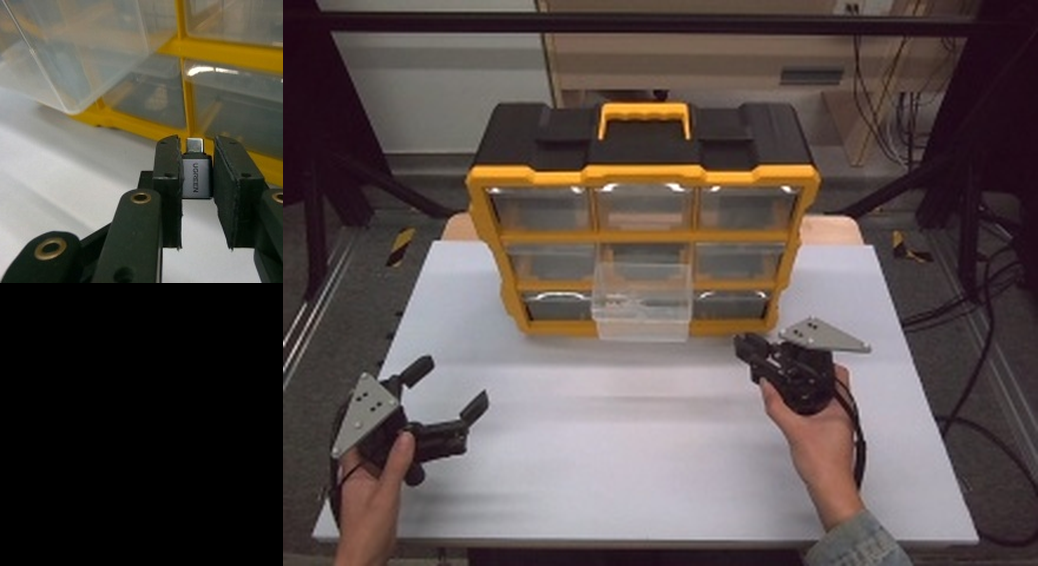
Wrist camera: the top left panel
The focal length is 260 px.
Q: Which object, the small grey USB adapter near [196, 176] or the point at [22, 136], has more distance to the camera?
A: That's the point at [22, 136].
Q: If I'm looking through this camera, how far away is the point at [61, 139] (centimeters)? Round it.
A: I'd say 32 cm.
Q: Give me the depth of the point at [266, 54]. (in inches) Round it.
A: 6 in.
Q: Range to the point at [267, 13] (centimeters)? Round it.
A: I'd estimate 14 cm.
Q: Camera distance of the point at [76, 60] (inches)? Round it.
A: I'd say 5 in.
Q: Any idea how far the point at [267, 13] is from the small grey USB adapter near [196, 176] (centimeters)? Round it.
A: approx 12 cm
